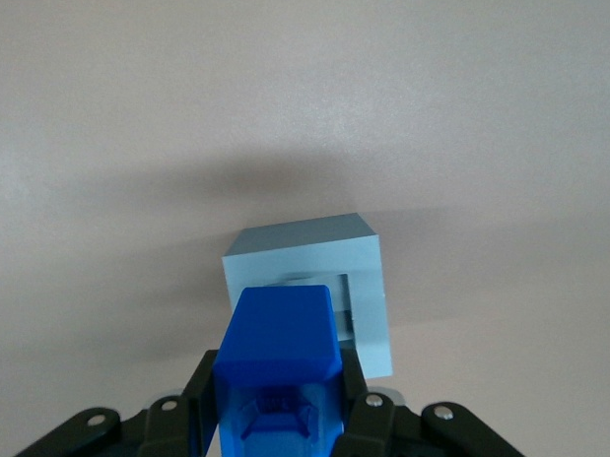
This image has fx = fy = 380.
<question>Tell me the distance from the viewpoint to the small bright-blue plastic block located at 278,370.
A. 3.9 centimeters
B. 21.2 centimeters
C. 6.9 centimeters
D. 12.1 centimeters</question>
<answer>D</answer>
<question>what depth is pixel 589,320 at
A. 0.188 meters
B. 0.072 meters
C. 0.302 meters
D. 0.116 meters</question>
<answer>C</answer>
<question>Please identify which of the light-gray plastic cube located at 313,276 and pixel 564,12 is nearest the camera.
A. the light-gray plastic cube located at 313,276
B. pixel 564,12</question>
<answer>A</answer>
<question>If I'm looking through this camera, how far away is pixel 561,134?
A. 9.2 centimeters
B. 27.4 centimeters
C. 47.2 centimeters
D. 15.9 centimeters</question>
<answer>B</answer>
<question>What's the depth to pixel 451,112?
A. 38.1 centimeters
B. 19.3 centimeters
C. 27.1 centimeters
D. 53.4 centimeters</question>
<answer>C</answer>
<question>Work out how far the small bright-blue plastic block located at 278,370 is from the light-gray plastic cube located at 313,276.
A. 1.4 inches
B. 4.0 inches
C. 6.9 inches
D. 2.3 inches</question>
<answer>B</answer>
